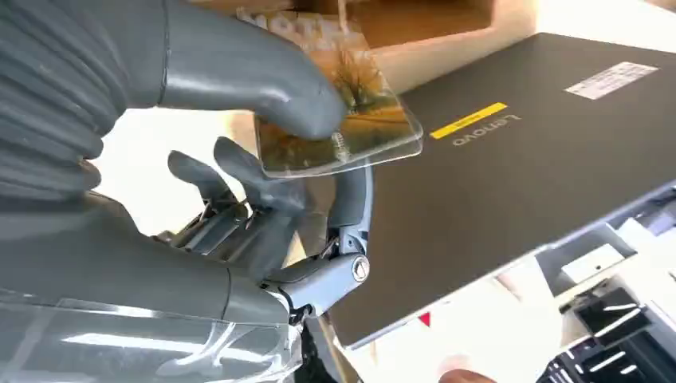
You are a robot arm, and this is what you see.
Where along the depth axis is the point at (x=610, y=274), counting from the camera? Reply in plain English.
From the viewpoint of this photo, the point at (x=610, y=274) is 214.5 cm away.
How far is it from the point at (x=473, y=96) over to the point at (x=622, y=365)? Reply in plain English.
The direct distance between the point at (x=473, y=96) and the point at (x=622, y=365) works out to 586.6 cm.
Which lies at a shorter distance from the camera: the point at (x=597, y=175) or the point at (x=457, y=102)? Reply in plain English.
Of the point at (x=597, y=175) and the point at (x=457, y=102), the lower depth value goes to the point at (x=597, y=175).
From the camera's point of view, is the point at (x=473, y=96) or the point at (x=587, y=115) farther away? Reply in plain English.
For the point at (x=587, y=115) versus the point at (x=473, y=96), the deeper object is the point at (x=473, y=96).
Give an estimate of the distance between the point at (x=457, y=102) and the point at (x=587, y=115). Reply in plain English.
The real-world distance between the point at (x=457, y=102) and the point at (x=587, y=115) is approximately 10.9 cm.
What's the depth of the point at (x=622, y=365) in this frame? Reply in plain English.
Measured from the camera, the point at (x=622, y=365) is 441.1 cm away.
